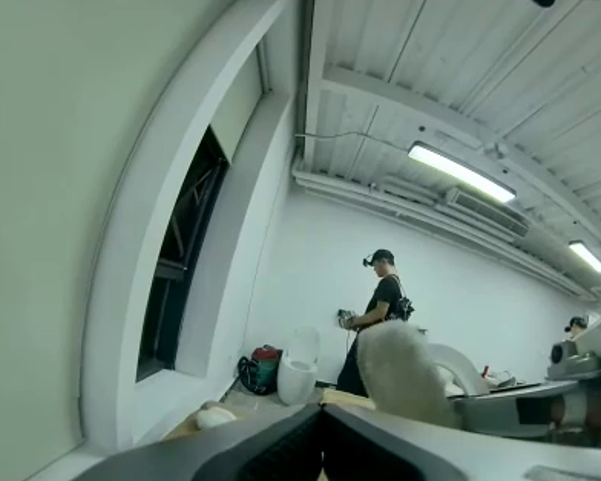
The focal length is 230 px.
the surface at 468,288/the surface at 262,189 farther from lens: surface at 468,288
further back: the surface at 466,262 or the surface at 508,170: surface at 466,262
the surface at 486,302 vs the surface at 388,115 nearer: surface at 388,115
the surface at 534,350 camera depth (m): 2.7
